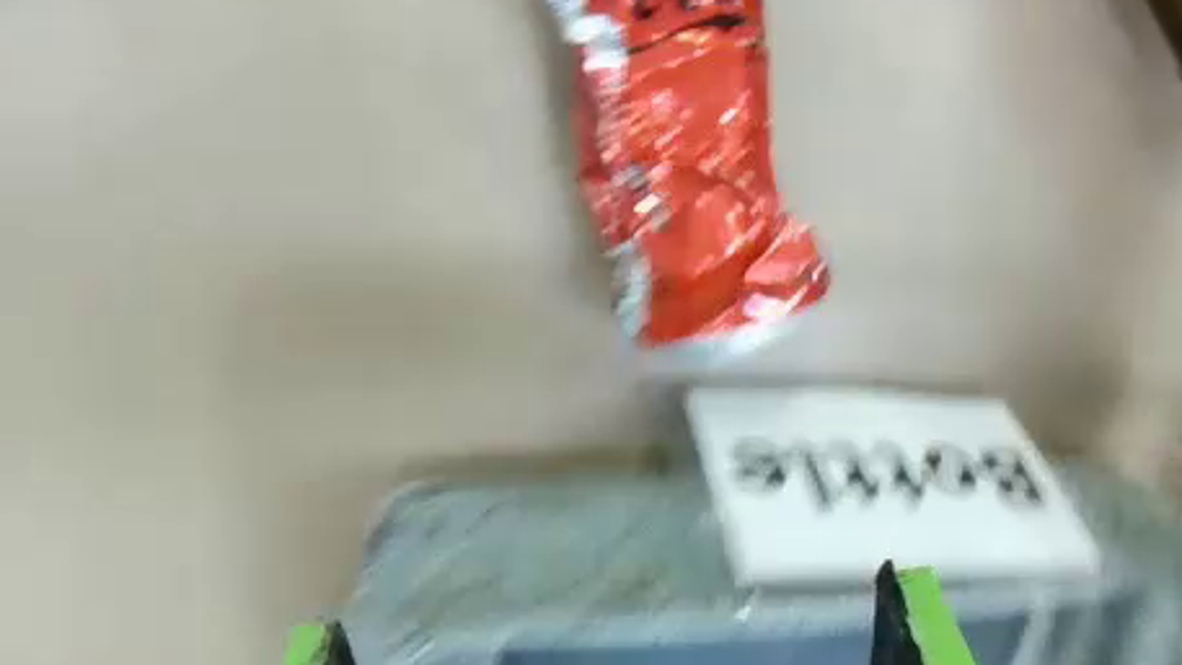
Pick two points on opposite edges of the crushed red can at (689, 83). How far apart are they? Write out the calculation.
True size ≈ 4.5 cm
Edges: (579, 114), (766, 63)
Apparent size = √((766 - 579)² + (114 - 63)²) = 194 px
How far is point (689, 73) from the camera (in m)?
0.201
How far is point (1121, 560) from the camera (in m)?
0.240
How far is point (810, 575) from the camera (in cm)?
21.5
